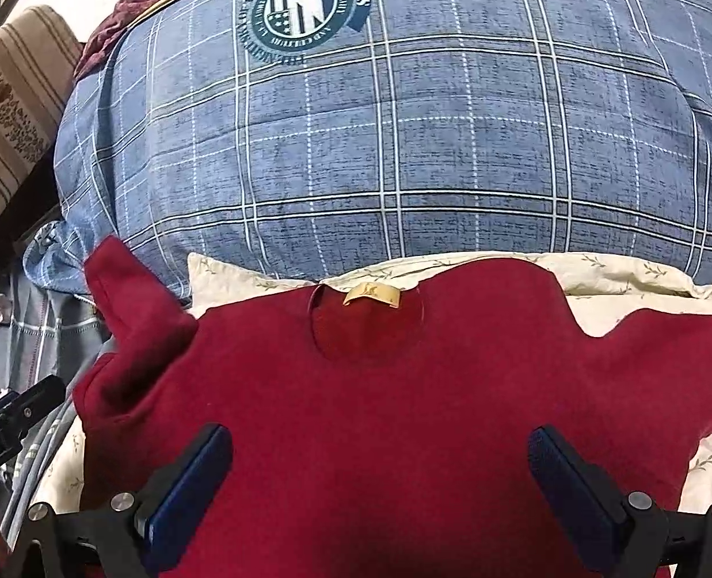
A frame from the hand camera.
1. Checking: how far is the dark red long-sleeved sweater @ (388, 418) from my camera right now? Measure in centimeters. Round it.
19 cm or so.
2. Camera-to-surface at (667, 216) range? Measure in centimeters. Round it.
The depth is 23 cm.
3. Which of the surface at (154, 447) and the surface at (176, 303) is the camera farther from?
Looks like the surface at (176, 303).
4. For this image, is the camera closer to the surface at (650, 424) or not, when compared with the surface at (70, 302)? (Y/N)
Y
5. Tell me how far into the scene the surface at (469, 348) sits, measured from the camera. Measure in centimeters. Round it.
The depth is 22 cm.
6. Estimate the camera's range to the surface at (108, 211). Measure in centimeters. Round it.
The surface at (108, 211) sits about 42 cm away.
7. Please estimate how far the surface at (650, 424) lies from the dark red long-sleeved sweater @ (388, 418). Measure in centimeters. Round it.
Estimated: 16 cm.
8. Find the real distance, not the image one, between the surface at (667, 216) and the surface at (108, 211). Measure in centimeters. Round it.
Approximately 68 cm.
